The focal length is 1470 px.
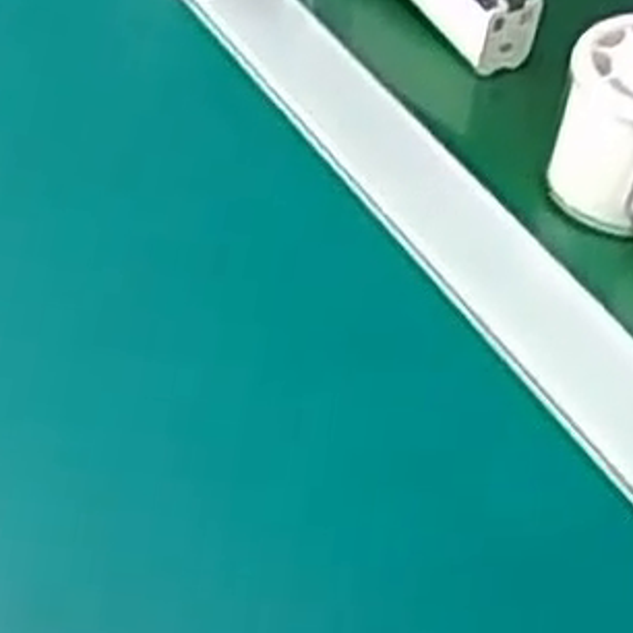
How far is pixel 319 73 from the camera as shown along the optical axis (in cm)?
59.5

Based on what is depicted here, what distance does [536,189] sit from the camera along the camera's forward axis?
56.1 centimetres

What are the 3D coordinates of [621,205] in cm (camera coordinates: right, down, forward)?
(10.6, -3.8, 52.5)

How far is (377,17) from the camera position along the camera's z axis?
66.1 centimetres

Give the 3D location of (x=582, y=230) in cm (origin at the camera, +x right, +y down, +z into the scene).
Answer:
(9.6, -3.1, 54.4)

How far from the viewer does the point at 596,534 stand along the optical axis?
468mm

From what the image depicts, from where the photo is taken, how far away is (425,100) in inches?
24.87

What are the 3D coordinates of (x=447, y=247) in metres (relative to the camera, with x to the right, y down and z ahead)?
(0.044, -0.023, 0.506)

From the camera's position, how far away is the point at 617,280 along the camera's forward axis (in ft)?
1.776

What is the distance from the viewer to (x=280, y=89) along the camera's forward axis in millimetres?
597

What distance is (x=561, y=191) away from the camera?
0.540 meters

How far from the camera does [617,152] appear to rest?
0.514 meters
